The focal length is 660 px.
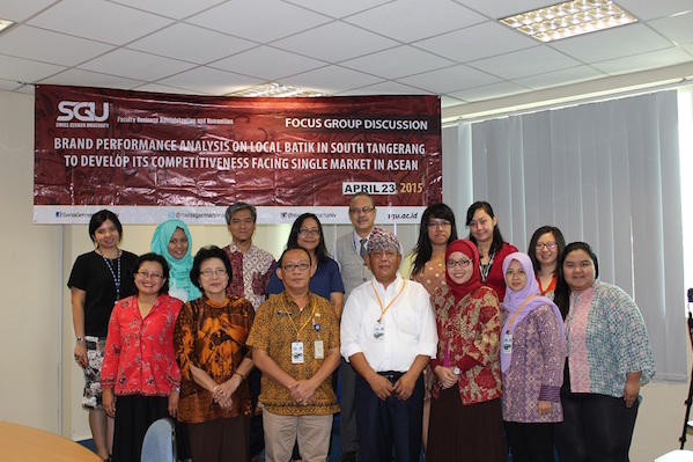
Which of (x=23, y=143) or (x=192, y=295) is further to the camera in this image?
(x=23, y=143)

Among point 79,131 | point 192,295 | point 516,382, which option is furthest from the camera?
point 79,131

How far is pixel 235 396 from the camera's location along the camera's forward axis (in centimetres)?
347

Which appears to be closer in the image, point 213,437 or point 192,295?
point 213,437

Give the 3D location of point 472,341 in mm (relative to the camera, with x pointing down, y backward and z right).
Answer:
(554, -3319, 636)

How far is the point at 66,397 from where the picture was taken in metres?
5.66

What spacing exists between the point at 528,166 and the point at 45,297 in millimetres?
4282

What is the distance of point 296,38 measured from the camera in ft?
13.8

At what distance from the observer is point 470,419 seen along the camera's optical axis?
3307mm

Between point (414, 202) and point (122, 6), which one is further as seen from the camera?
point (414, 202)

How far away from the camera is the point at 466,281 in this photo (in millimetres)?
3421

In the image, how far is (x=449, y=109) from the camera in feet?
20.6

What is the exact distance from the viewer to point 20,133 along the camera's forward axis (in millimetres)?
5472

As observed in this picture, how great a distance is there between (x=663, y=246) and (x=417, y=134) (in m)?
2.13

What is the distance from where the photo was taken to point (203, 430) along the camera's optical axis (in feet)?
11.3

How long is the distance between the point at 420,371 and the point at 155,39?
103 inches

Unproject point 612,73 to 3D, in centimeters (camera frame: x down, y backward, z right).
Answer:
(-124, -519, 210)

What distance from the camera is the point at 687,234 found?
4.92m

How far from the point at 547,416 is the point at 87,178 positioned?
12.7 feet

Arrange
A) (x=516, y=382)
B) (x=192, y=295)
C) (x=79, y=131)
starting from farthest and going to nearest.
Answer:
(x=79, y=131) > (x=192, y=295) > (x=516, y=382)

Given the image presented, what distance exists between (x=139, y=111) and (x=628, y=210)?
13.0 feet

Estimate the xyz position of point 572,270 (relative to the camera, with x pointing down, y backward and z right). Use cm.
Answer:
(21, -359, 123)

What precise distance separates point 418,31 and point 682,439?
3065 millimetres
